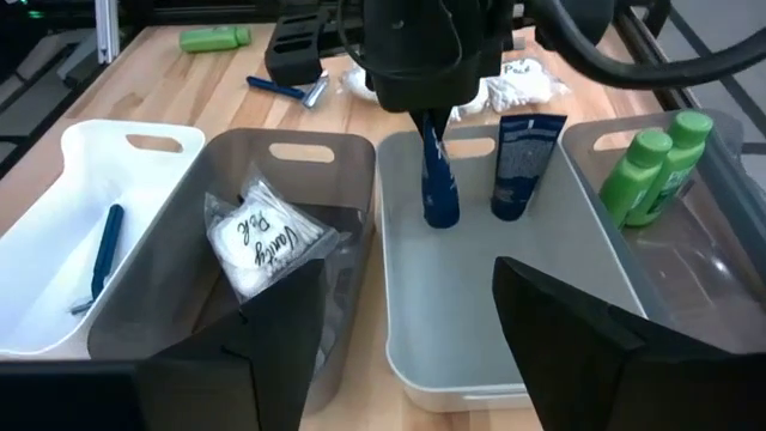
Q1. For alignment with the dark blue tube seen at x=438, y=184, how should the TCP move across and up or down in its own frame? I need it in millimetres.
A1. Right 32 millimetres, down 27 millimetres.

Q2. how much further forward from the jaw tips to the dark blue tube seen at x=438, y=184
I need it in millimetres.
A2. 185 millimetres.

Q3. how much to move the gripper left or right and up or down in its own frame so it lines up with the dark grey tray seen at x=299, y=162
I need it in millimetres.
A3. Left 81 millimetres, down 22 millimetres.

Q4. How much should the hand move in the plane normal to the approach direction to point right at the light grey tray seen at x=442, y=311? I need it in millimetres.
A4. Right 36 millimetres, down 118 millimetres.

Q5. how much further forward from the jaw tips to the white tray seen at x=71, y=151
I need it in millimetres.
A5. 242 millimetres.

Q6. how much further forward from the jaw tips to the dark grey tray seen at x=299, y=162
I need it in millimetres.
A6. 237 millimetres.

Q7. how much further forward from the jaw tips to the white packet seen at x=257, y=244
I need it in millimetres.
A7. 177 millimetres.

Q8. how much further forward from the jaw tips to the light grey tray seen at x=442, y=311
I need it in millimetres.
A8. 156 millimetres.

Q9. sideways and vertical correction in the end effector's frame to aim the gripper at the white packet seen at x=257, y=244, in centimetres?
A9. Left 10.5 centimetres, down 7.2 centimetres.

